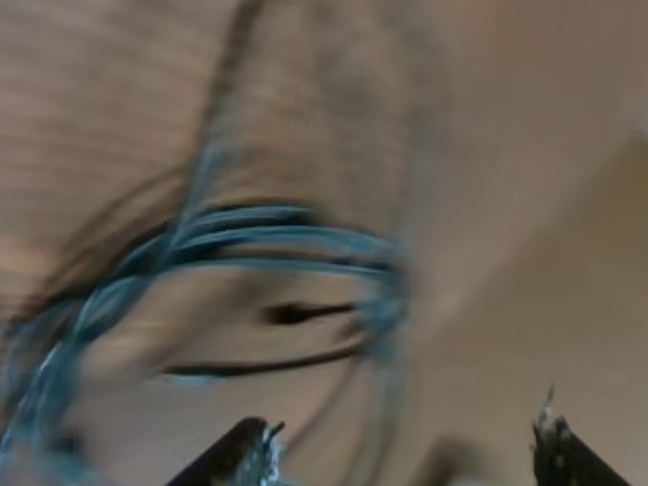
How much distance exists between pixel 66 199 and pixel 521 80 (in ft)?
0.823

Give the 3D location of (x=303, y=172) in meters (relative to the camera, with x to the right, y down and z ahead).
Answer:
(-0.007, -0.028, 0.248)

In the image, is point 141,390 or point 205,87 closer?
point 205,87

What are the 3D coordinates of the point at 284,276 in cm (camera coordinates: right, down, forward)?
(-1.8, 1.7, 31.5)

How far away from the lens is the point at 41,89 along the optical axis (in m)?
0.141

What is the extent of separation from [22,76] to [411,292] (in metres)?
0.429

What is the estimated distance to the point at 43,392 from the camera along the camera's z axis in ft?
0.791

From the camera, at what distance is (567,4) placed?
0.298 metres

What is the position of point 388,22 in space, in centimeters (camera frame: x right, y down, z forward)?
(2.2, -7.4, 20.7)

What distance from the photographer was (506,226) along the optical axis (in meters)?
0.617

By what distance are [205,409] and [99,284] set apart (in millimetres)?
196

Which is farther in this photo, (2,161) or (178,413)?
(178,413)

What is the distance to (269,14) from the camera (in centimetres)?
16.8

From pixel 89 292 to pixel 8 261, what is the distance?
39mm

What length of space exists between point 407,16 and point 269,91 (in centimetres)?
5.8

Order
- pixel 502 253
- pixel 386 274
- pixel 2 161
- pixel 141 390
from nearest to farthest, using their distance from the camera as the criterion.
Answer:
pixel 2 161, pixel 141 390, pixel 386 274, pixel 502 253

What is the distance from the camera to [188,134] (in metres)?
0.184

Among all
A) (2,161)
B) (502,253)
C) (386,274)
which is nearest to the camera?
(2,161)

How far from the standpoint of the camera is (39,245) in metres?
0.179

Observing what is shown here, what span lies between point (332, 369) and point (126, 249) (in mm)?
361

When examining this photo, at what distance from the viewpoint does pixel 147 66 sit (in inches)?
6.11

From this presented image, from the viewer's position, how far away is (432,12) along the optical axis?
22.0 centimetres

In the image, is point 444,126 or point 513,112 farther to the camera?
point 513,112
